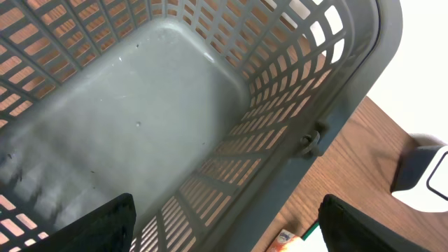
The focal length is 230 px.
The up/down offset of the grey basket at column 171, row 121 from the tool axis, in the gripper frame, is 0.09 m down.
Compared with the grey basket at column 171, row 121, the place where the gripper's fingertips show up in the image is lower.
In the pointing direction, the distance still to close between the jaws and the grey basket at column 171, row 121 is 0.27 m.
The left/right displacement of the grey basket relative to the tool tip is 0.09 m to the left.
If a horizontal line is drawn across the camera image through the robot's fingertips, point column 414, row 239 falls below it.
